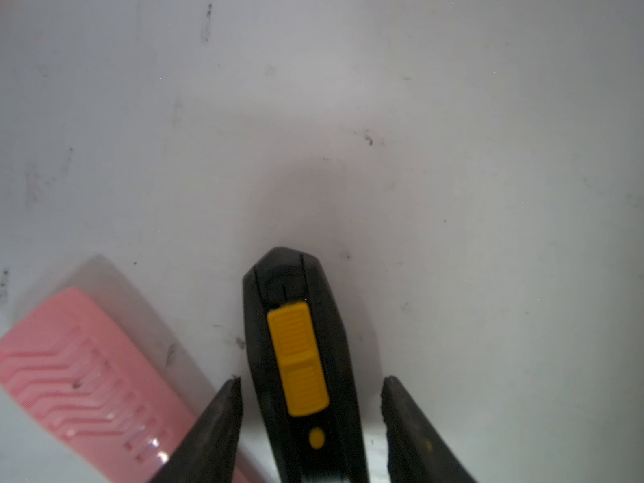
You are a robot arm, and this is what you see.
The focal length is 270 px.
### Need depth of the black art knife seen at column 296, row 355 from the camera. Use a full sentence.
The camera sees the black art knife seen at column 296, row 355 at a depth of 3.4 in.

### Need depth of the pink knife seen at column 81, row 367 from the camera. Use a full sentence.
The camera sees the pink knife seen at column 81, row 367 at a depth of 3.2 in.

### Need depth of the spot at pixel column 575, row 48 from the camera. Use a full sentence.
The camera sees the spot at pixel column 575, row 48 at a depth of 4.5 in.

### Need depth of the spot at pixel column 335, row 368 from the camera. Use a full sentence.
The camera sees the spot at pixel column 335, row 368 at a depth of 3.5 in.

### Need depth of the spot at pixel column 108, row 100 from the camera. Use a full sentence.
The camera sees the spot at pixel column 108, row 100 at a depth of 3.7 in.

